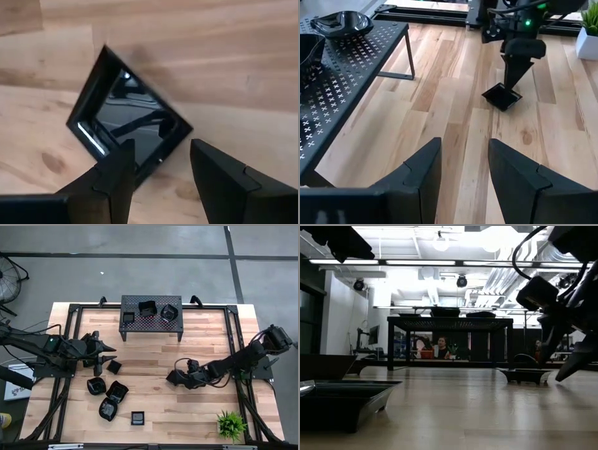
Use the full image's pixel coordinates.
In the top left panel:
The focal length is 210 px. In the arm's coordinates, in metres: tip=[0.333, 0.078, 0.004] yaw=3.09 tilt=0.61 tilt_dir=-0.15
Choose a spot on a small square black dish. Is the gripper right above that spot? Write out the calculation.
Small square black dish: pixel (128, 123)
Spot straight below the gripper: (173, 140)
Gap right in the image ≈ -0.031 m
Gap up in the image ≈ 0.003 m
Image right, in the arm's axes = (cos(yaw), sin(yaw)) = (cos(3.09), sin(3.09)) = (-0.999, 0.052)
Image up, in the arm's axes = (-sin(yaw), cos(yaw)) = (-0.052, -0.999)
Move = gap right · image right + gap up · image up = -0.031 · (-0.999, 0.052) + 0.003 · (-0.052, -0.999) = (0.031, -0.005) m
New position = tip + move = (0.333, 0.078) + (0.031, -0.005) = (0.364, 0.073) m
Distance to move = √(0.031² + (-0.005)²) = 0.031 m
Lined up (within 0.02 m)? 0.031 ≥ 0.02, so no
